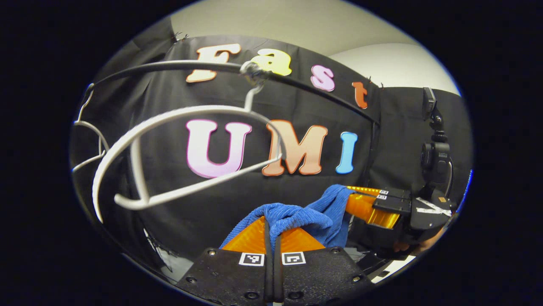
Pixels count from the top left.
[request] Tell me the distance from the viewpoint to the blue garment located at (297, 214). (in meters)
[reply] 0.117
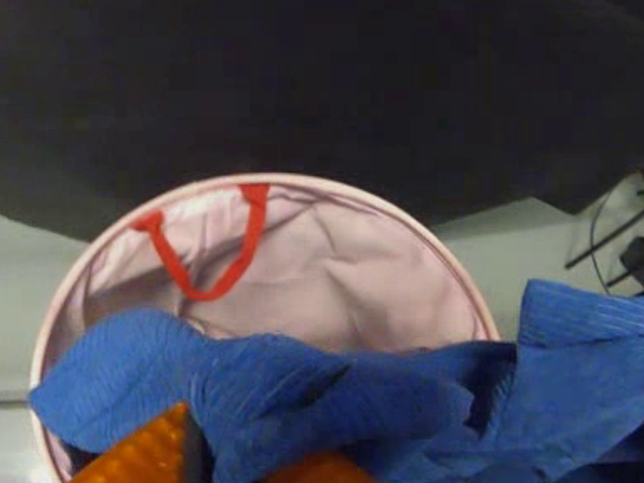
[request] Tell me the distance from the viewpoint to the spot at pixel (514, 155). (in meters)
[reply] 0.649
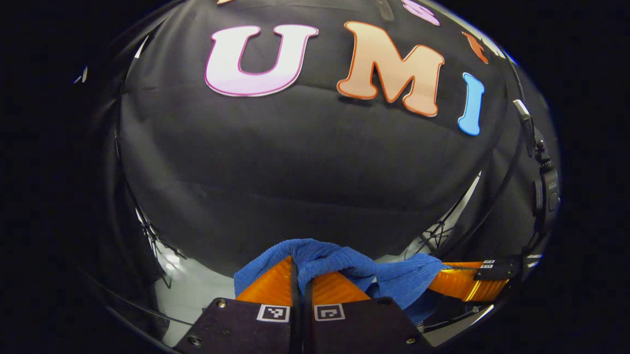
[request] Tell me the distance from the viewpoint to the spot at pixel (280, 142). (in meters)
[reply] 0.417
